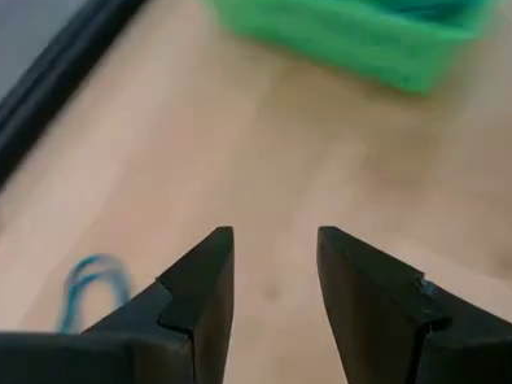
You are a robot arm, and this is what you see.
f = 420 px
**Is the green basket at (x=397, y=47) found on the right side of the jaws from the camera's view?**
Yes

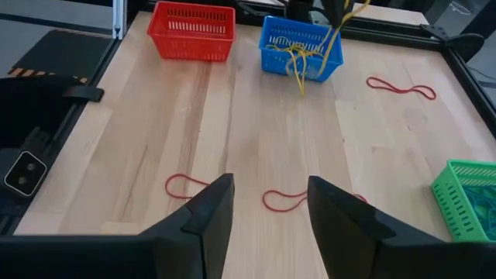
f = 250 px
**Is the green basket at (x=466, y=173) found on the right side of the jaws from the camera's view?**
Yes

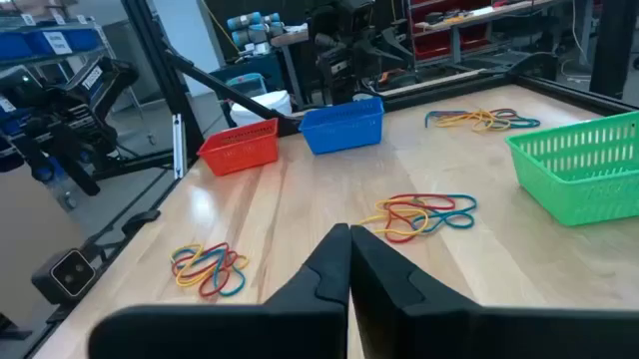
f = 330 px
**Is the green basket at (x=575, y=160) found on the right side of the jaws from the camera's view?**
Yes

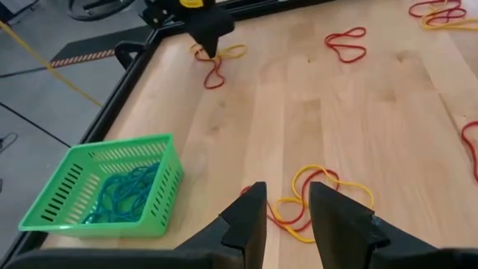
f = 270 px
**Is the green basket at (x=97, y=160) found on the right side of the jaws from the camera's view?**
No

